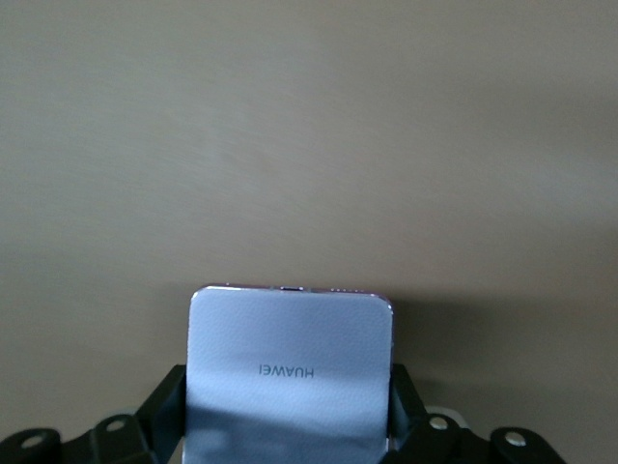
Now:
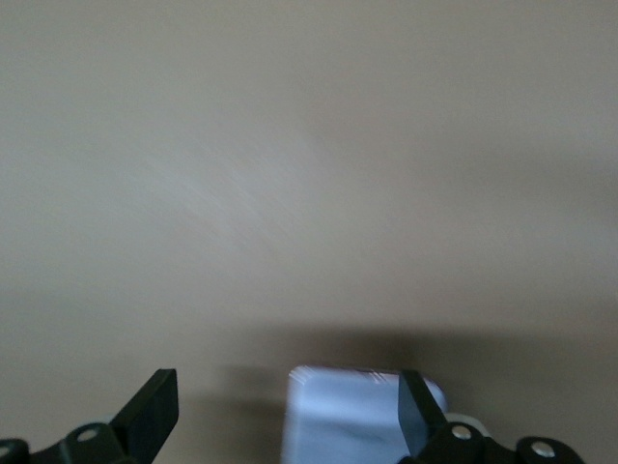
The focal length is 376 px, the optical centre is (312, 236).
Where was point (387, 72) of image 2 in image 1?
out of view
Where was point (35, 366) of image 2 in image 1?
out of view
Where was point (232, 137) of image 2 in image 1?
[217, 28]
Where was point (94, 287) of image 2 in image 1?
[55, 203]
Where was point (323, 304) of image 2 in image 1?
[323, 226]
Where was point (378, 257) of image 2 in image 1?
[386, 174]
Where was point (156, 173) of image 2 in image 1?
[127, 69]
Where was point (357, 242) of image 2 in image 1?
[363, 156]
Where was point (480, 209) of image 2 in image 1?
[504, 121]
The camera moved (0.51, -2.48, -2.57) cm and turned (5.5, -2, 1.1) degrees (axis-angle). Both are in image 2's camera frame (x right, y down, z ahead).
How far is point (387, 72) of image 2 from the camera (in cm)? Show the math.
Match in image 1: out of view, so can't triangulate
Depth by eye ~ 21.3 cm
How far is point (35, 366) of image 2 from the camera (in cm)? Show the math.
Match in image 1: out of view, so can't triangulate
Depth by eye ~ 20.5 cm
